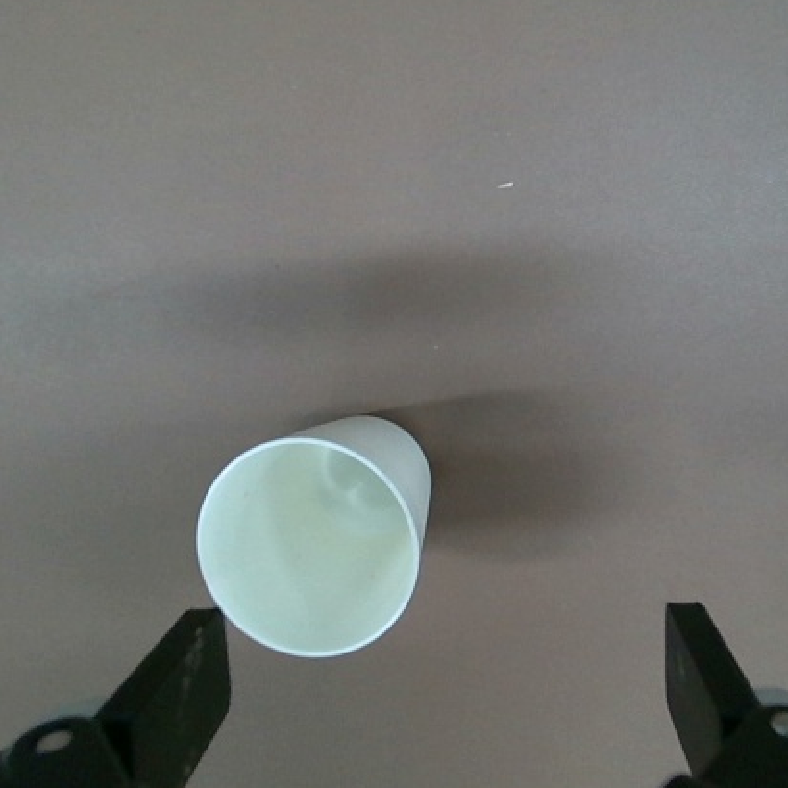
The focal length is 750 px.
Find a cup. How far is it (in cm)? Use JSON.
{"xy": [308, 546], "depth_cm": 29.5}
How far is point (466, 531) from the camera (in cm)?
32.7
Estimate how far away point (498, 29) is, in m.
0.30
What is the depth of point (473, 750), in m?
0.34
